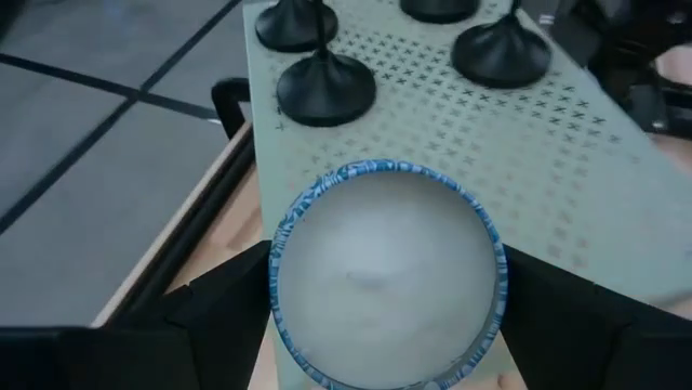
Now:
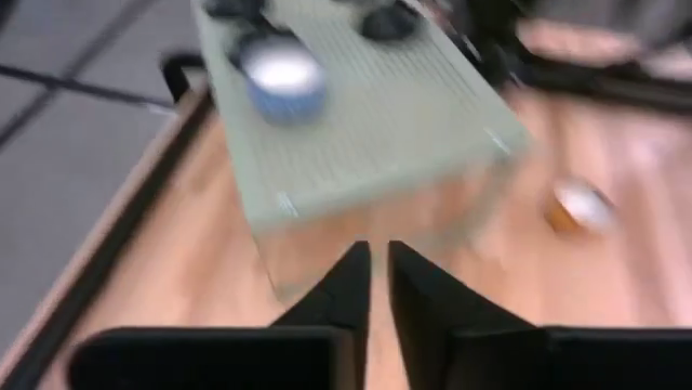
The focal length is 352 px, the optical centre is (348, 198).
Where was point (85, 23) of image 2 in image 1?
[166, 40]
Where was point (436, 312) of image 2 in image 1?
on the gripper
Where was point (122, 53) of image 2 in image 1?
[195, 68]
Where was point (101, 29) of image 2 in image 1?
[178, 46]
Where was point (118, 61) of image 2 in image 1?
[190, 76]
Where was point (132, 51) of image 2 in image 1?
[204, 66]
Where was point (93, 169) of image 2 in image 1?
[158, 180]
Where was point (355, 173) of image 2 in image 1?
hidden
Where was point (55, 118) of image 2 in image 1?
[131, 129]
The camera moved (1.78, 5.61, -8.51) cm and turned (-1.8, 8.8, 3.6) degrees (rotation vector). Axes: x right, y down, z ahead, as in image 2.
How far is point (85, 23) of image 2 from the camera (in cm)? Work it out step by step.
Same point in image 1: (166, 40)
Lens distortion: small
Corrected for the turn = (166, 40) rotated by (1.8, -8.8, -3.6) degrees = (76, 24)
Parallax in x = 76 - 85 = -9 px, too small to triangulate
Depth by eye ~ 195.1 cm
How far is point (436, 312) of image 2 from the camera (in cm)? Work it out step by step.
Same point in image 1: it moves with the camera, so can't triangulate
Depth by eye ~ 6.3 cm
